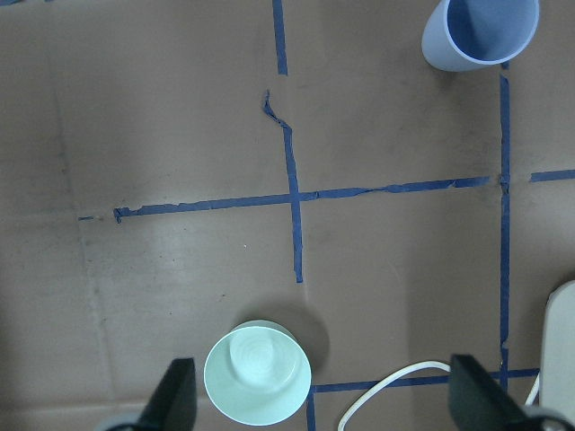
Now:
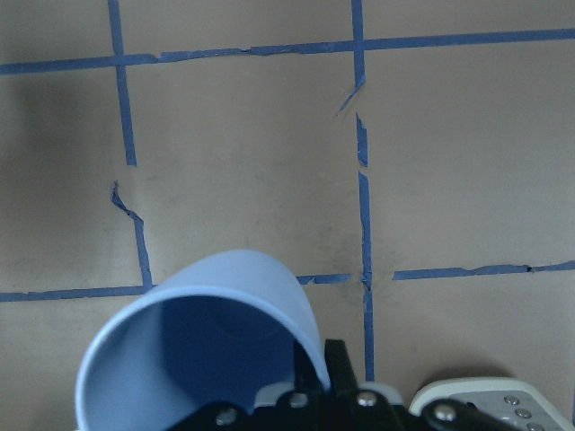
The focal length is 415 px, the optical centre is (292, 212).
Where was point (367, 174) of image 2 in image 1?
[508, 76]
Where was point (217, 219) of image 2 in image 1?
[363, 125]
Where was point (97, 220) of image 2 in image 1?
[248, 129]
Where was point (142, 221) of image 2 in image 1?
[291, 129]
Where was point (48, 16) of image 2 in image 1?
out of view
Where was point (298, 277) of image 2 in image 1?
[439, 182]
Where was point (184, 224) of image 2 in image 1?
[331, 130]
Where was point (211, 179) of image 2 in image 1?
[359, 85]
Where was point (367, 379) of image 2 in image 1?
[502, 282]
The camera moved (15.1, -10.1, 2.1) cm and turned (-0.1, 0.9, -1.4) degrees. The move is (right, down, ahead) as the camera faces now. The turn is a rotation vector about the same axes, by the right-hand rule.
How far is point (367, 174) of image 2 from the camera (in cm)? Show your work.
Match in image 1: (508, 76)
Lens distortion: small
With the camera's turn undone = (508, 76) rotated by (0.1, -0.9, 1.4) degrees = (503, 81)
Disparity in x = 503 - 367 = 136 px
Pixels from centre = 503 - 292 = 211 px
Depth = (focal length * move right - pixels from centre * move ahead) / disparity = (415 * 15.1 - 211 * 2.1) / 136 = (6266.5 - 443.1) / 136 = 5823.4 / 136 = 42.8 cm
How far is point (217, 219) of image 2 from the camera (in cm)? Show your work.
Match in image 1: (363, 125)
Lens distortion: small
With the camera's turn undone = (363, 125) rotated by (0.1, -0.9, 1.4) degrees = (358, 126)
Disparity in x = 358 - 217 = 141 px
Pixels from centre = 358 - 292 = 66 px
Depth = (focal length * move right - pixels from centre * move ahead) / disparity = (415 * 15.1 - 66 * 2.1) / 141 = (6266.5 - 138.6) / 141 = 6127.9 / 141 = 43.5 cm
